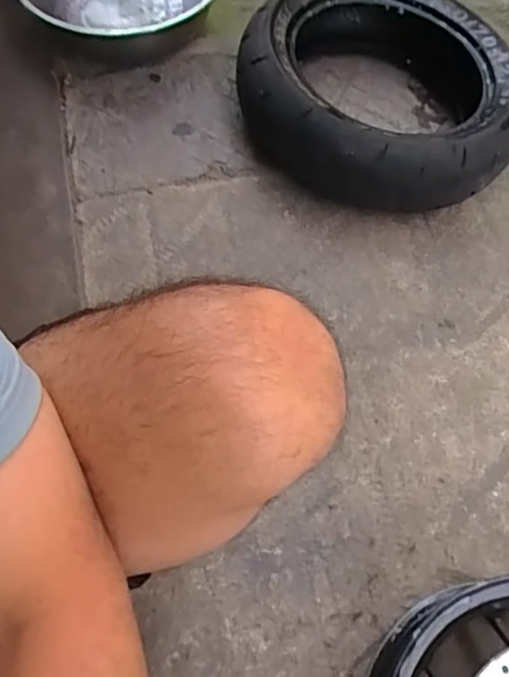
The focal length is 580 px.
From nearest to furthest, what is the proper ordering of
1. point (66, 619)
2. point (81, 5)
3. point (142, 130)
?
point (66, 619) → point (142, 130) → point (81, 5)

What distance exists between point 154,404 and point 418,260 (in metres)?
0.721

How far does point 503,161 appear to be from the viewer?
0.889 metres

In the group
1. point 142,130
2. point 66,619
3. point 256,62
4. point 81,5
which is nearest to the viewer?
point 66,619

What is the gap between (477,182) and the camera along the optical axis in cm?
87.4

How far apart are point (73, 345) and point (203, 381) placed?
0.088 metres

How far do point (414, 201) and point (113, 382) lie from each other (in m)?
0.738

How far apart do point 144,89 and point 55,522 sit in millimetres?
912

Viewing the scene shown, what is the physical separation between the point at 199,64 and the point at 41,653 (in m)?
0.988

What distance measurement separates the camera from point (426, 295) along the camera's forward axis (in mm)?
862

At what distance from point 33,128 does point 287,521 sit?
2.589 ft

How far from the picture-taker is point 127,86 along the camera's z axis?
1017mm

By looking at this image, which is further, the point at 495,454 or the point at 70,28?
the point at 70,28

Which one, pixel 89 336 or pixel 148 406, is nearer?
pixel 148 406

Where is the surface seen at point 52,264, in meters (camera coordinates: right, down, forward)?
(-0.293, -0.107, 0.855)

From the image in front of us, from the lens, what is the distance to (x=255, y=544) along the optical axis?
0.675 metres

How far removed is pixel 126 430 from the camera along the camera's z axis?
268 mm

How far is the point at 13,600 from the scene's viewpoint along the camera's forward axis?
258mm

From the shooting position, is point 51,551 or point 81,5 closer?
point 51,551

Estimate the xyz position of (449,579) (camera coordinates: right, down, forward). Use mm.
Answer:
(227, 281, 668)

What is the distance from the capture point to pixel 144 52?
1057mm

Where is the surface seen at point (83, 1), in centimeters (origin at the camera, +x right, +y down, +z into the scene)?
(-31.9, -63.2, 110.8)

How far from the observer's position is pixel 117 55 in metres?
1.062
